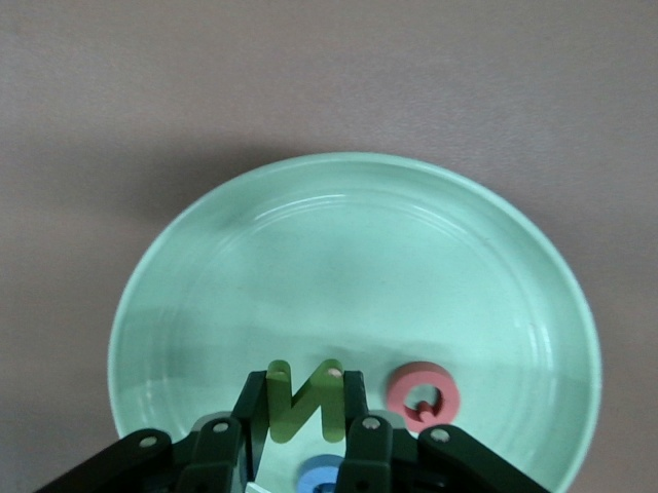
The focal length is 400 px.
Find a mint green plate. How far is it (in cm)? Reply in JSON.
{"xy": [377, 262], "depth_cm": 17.1}
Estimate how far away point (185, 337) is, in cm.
17.9
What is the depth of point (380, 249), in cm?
17.0
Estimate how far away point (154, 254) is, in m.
0.151
